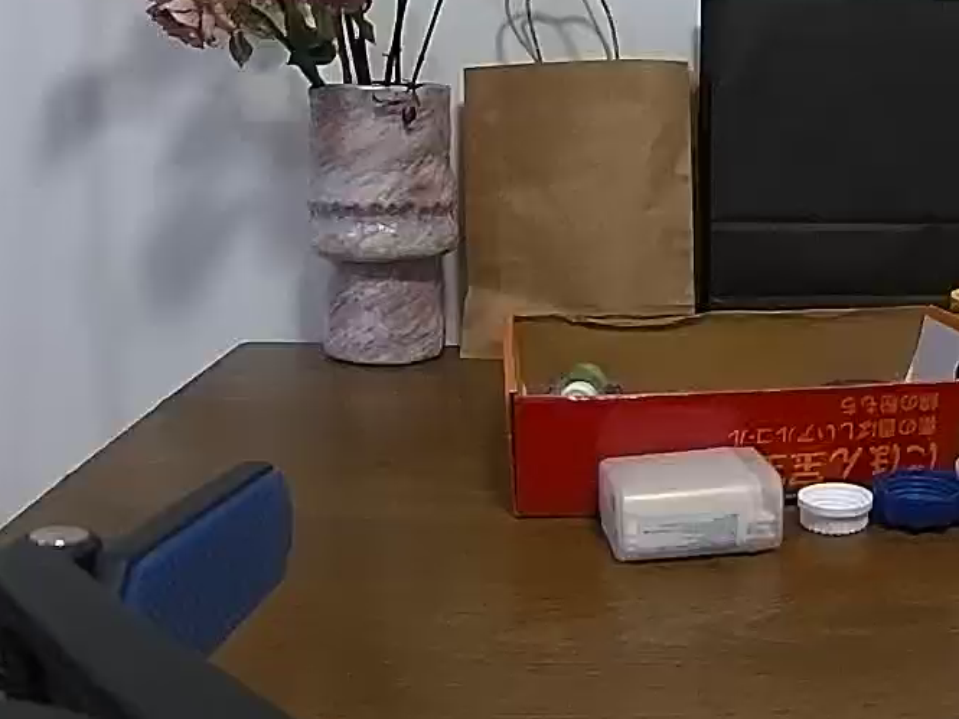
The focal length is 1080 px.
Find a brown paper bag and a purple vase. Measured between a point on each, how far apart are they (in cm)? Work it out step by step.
Brown paper bag: at (573, 162), depth ~ 94.1 cm
Purple vase: at (381, 143), depth ~ 87.1 cm
Difference across the image ~ 15.5 cm
Depth difference = 94.1 - 87.1 = 7.0 cm
Distance = sqrt(difference across the image**2 + depth difference**2) = sqrt(15.5**2 + 7.0**2) = 17.0 cm
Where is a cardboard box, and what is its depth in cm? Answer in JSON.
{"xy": [814, 397], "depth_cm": 57.7}
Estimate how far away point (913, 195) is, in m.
0.904
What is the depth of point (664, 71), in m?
0.943
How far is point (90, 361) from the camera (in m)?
1.001
